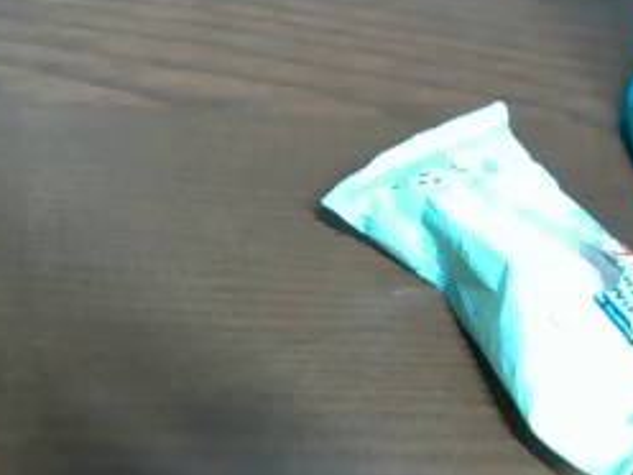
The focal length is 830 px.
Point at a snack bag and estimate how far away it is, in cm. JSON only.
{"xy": [595, 340], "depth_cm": 22.9}
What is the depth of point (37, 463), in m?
0.210
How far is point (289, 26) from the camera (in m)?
0.335
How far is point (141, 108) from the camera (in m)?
0.291
